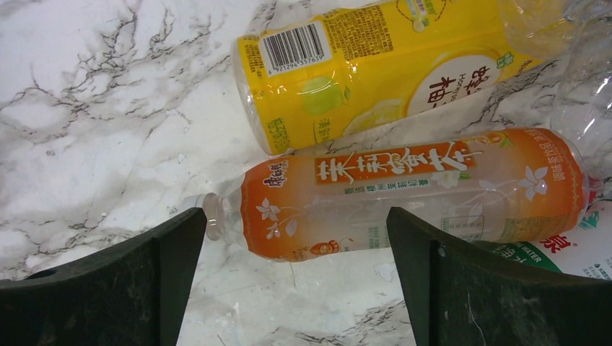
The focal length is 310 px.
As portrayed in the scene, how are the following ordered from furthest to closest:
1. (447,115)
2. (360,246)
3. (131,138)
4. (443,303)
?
1. (131,138)
2. (447,115)
3. (360,246)
4. (443,303)

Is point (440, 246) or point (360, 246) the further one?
point (360, 246)

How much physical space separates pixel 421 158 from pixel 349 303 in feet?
0.423

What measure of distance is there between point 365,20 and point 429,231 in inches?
4.06

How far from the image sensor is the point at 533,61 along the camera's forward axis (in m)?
0.166

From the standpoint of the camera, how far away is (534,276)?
0.066m

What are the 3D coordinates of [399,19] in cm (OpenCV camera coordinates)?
(4.4, -7.4, 14.8)

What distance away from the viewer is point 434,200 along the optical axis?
0.516 ft

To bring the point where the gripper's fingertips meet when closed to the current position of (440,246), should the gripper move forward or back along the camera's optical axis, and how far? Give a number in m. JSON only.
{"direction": "back", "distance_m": 0.056}

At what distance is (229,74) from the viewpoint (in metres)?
0.221

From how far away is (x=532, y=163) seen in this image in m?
0.154

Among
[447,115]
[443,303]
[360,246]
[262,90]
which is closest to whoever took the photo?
[443,303]

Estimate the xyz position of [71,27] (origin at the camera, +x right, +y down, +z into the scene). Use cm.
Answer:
(-17.5, -10.9, 22.8)

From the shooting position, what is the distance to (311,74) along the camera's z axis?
145 mm

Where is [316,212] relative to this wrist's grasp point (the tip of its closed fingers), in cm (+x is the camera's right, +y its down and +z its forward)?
(1.1, 0.1, 1.2)

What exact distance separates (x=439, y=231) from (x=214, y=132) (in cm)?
17.1

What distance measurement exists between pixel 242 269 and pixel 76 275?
0.567 feet

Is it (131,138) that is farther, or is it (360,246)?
(131,138)

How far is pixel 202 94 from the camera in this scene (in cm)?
22.5

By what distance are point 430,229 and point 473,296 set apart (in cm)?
3.8

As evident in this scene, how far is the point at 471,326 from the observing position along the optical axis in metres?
0.075

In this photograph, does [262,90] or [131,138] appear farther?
[131,138]

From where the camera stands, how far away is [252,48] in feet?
0.490

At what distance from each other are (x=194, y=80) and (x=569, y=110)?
256mm

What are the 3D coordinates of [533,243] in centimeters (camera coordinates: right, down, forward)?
(12.8, 3.9, 17.6)

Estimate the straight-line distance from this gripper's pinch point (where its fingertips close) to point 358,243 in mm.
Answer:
42

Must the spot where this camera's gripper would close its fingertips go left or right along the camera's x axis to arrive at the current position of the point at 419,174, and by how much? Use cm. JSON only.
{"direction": "right", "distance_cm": 6.4}
